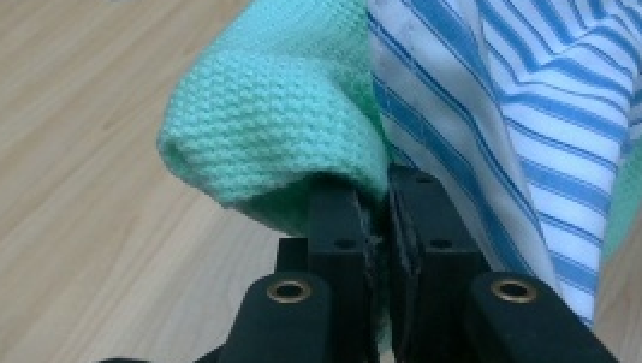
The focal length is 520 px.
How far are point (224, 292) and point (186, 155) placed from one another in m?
0.16

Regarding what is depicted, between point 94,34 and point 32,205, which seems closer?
point 32,205

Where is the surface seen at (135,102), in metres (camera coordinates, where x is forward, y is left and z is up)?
(0.339, 0.118, 0.050)

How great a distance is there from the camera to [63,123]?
333 millimetres

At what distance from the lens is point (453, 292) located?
7.8 cm

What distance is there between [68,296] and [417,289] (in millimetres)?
232

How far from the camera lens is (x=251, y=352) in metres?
0.06

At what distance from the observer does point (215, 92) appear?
0.10 m

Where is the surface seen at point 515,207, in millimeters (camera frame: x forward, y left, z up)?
(102, -38, -5)

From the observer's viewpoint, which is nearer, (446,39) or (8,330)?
(446,39)

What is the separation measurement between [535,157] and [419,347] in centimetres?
5.5

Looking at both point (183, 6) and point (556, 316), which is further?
point (183, 6)

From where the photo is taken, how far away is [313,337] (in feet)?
0.21

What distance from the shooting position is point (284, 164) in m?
0.10

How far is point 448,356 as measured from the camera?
0.08m

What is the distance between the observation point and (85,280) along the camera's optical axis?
0.865 feet

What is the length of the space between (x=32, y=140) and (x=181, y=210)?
0.386 ft

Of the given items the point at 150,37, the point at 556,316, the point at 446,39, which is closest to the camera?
the point at 556,316

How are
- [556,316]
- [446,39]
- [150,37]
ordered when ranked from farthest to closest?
[150,37] > [446,39] > [556,316]

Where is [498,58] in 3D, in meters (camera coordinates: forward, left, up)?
(0.128, -0.043, 0.030)

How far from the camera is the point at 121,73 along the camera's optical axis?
1.173 feet

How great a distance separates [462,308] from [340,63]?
58mm
